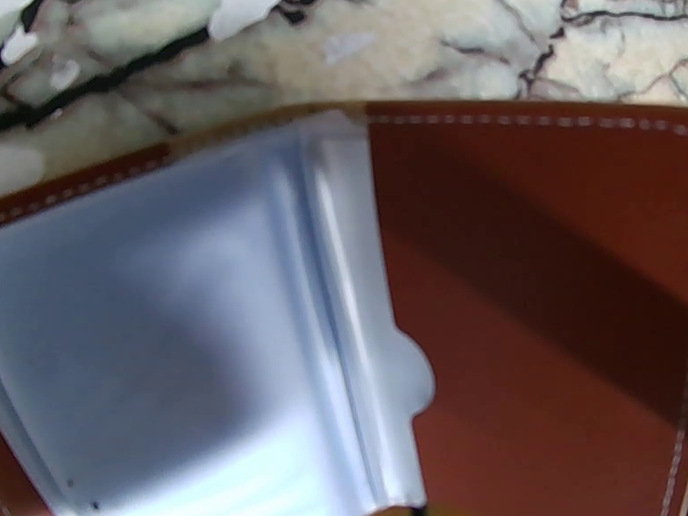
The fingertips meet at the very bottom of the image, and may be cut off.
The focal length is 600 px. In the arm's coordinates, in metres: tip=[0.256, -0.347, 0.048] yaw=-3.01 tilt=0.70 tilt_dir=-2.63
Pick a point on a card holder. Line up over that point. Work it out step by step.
Card holder: at (542, 295)
Spot straight below the gripper: (307, 442)
Error right in the picture: about 0.021 m
Error up in the picture: about 0.037 m
Picture right, in the arm's axes = (cos(yaw), sin(yaw)) = (cos(-3.01), sin(-3.01)) = (-0.991, -0.131)
Picture up, in the arm's axes = (-sin(yaw), cos(yaw)) = (0.131, -0.991)
Move = error right * picture right + error up * picture up = 0.021 * (-0.991, -0.131) + 0.037 * (0.131, -0.991) = (-0.016, -0.039) m
Target = tip + move = (0.256, -0.347) + (-0.016, -0.039) = (0.240, -0.386) m
Distance to move = sqrt((-0.016)^2 + (-0.039)^2) = 0.042 m
Lined up already (within 0.02 m)? 0.042 >= 0.02, so no
